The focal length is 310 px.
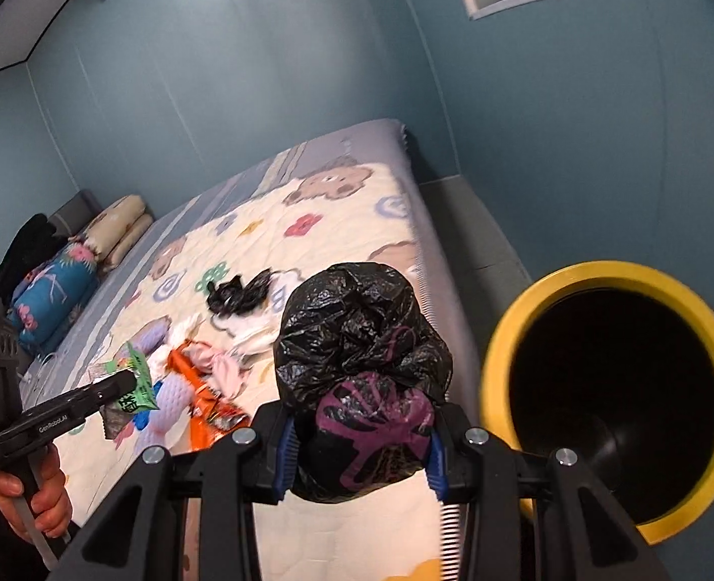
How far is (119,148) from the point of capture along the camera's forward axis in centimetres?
153.8

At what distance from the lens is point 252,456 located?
2.70 inches

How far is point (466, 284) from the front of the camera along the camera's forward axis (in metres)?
1.071

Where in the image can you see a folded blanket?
(56, 283)

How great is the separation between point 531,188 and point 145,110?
2.160 metres

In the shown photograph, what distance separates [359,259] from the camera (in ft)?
1.486

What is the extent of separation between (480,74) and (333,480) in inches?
43.43

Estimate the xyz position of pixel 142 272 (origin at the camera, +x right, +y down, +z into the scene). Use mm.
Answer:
(-904, -80, 1077)

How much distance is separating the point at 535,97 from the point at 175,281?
96.8 centimetres

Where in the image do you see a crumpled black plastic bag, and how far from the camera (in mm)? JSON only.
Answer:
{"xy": [359, 354], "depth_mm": 91}

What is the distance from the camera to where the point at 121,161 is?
1605 millimetres

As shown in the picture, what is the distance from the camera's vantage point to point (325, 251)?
50.4cm

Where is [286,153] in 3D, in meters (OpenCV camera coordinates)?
(-0.381, -0.741, 1.536)

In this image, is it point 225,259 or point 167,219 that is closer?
point 225,259

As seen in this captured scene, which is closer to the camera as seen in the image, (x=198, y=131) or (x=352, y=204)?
(x=352, y=204)

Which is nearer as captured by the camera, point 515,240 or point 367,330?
point 367,330

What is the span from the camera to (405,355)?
0.094 metres

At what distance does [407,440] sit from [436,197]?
1.673m

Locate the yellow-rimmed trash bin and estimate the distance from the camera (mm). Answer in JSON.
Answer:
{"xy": [611, 273], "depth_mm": 239}

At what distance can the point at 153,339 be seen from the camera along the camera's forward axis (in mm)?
508
